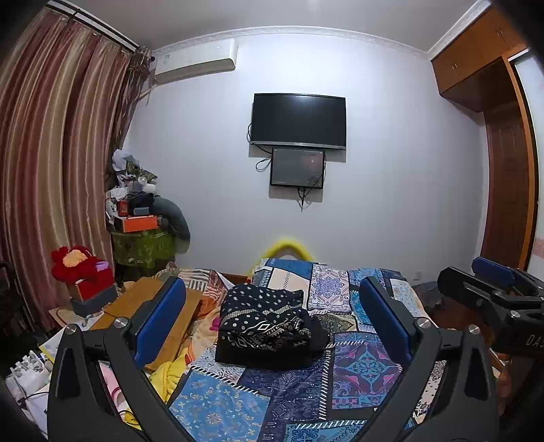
**Question:** Tell me how far it is between the patchwork bedspread located at <360, 371> and the spot at <129, 128>.
**Answer:** 8.2ft

**Question:** Tell me how far it is between the wooden board located at <131, 297> and the yellow cloth located at <170, 374>.
**Answer:** 1.6ft

**Question:** Tell me how far it is between the TV located at <298, 121> and the cluttered stand located at <143, 218>.
**Answer:** 4.4ft

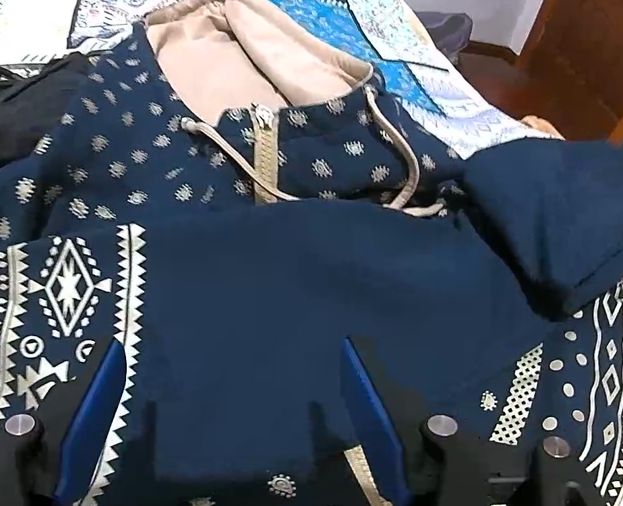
**Question:** Tell me how far it is between the patchwork quilt located at <16, 0> and the navy hoodie located at <110, 182>.
**Answer:** 1.2ft

**Question:** Tell me how far it is between the beige-lined hood located at <224, 47> and the spot at <207, 277>.
**Answer:** 0.7ft

**Question:** Tell me how far it is between the spot at <505, 354> and the spot at <401, 66>.
**Answer:** 1.3ft

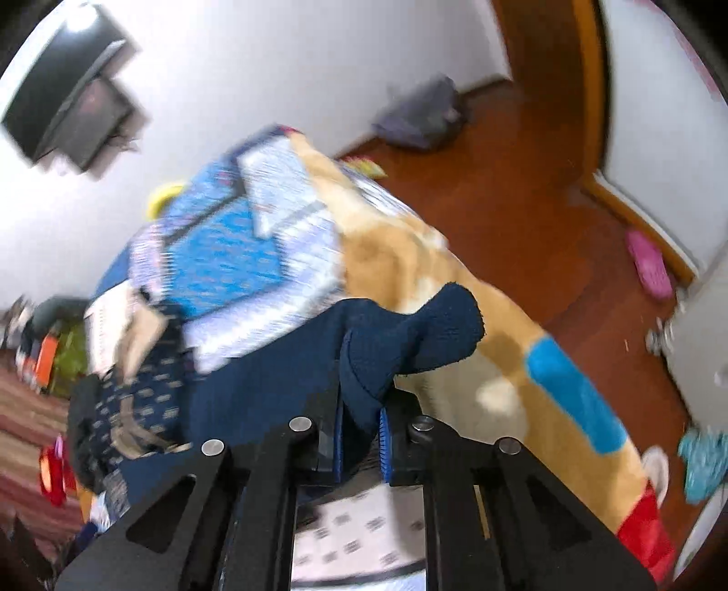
**Question:** Tell me how far it is between the tan blanket located at <396, 254> and the spot at <502, 341>.
**Answer:** 0.4ft

**Question:** Tell me how far it is between the spot at <285, 259> and the wooden floor located at <523, 205>.
**Answer:** 2.9ft

**Question:** Tell me how far it is between the spot at <334, 246> and the spot at <343, 142>.
**Answer:** 4.0ft

